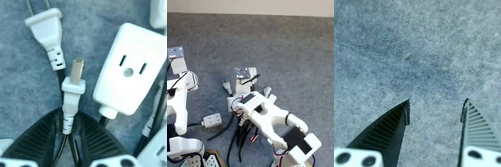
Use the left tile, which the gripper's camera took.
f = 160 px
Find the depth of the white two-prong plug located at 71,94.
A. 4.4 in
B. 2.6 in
A.
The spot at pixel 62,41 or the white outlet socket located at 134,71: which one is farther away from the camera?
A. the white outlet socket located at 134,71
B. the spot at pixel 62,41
B.
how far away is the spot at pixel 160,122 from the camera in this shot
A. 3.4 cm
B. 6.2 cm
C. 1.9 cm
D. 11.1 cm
D.
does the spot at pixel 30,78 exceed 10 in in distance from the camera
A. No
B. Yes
A.
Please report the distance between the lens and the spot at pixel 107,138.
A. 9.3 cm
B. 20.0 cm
A.
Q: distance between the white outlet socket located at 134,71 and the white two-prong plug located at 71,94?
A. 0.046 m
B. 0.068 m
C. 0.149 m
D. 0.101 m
A.
